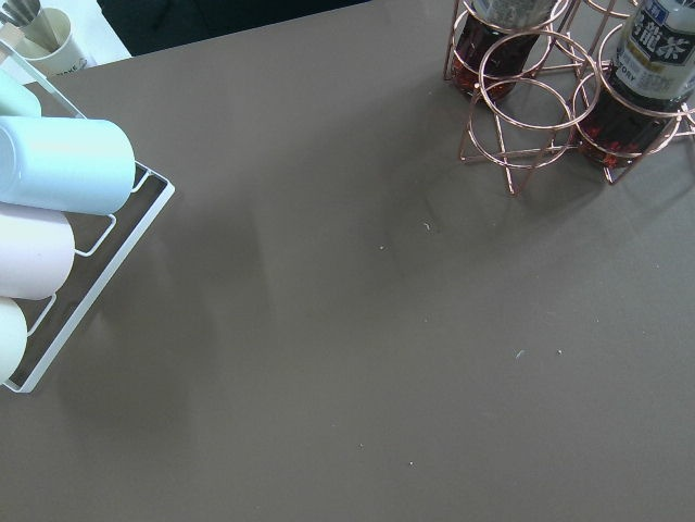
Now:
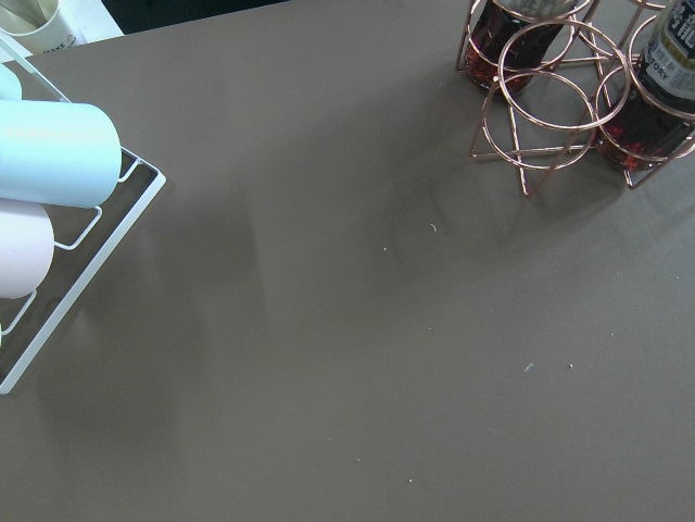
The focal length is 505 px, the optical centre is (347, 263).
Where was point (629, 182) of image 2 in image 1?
[609, 178]
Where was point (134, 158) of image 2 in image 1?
[144, 170]
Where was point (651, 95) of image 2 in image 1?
[620, 96]
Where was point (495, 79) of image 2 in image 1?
[476, 86]
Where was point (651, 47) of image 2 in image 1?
[618, 52]
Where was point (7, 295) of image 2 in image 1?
[30, 296]
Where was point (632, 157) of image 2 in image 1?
[610, 154]
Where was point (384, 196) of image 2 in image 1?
[380, 198]
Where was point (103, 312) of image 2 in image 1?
[119, 314]
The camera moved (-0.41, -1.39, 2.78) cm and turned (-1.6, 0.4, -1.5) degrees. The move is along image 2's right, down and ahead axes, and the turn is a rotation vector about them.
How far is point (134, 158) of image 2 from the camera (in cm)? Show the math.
Same point in image 1: (144, 170)
Lens distortion: small
Corrected for the turn = (144, 170) rotated by (1.6, -0.4, 1.5) degrees = (141, 150)
Parallax in y = 150 - 158 = -8 px, too small to triangulate
Depth ~ 45.7 cm
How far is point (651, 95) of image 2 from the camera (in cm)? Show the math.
Same point in image 1: (620, 96)
Lens distortion: small
Corrected for the turn = (620, 96) rotated by (1.6, -0.4, 1.5) degrees = (623, 88)
Parallax in x = 623 - 651 = -28 px
Pixels from centre = 623 - 347 = 276 px
Depth = (focal length * move right - pixels from centre * move ahead) / parallax = (505 * (-0.41) - 276 * 2.78) / (-28) = (-207.05 - 767.28) / (-28) = -974.33 / (-28) = 34.8 cm
